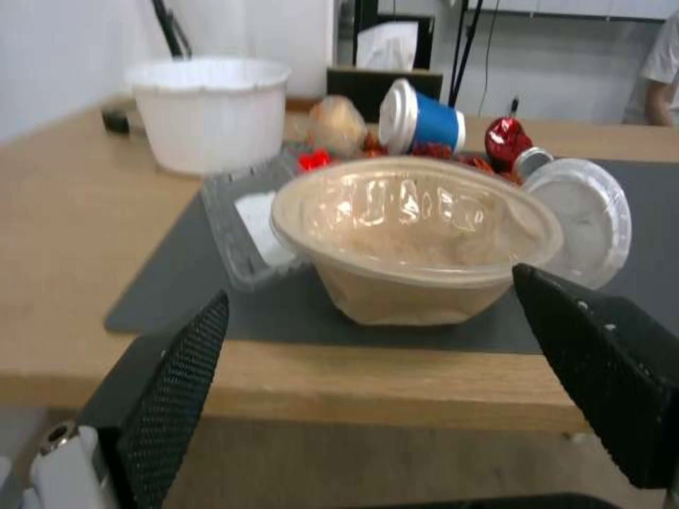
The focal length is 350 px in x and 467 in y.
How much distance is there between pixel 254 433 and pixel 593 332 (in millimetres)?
1081

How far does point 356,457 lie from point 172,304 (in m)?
0.860

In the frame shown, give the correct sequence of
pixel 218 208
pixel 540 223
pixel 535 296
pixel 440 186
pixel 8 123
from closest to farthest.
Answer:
pixel 535 296
pixel 540 223
pixel 440 186
pixel 218 208
pixel 8 123

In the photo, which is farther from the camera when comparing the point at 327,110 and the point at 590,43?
the point at 590,43

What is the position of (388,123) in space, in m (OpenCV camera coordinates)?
(0.070, -0.151, 0.504)

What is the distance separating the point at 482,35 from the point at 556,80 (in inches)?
27.23

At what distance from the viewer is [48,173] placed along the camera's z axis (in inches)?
17.39

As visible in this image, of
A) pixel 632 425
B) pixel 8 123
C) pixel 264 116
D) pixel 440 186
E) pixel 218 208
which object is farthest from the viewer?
pixel 8 123

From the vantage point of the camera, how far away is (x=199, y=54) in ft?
2.406

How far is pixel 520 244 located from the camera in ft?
0.816

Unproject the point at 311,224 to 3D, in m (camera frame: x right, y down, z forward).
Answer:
(-0.022, -0.020, 0.258)

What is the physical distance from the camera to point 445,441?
1060 millimetres

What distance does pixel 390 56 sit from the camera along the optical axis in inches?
26.92

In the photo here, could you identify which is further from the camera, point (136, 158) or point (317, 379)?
point (136, 158)

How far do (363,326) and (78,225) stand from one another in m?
0.310

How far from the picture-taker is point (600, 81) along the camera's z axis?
2729 mm

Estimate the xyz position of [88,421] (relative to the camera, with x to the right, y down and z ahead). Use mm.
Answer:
(-52, 25, 70)

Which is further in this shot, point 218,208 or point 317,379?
point 218,208

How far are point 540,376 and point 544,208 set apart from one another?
9.6 cm

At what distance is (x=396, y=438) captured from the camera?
1.058 m

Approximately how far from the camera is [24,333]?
0.237 metres

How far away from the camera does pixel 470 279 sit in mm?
190

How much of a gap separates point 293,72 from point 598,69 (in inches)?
119.14
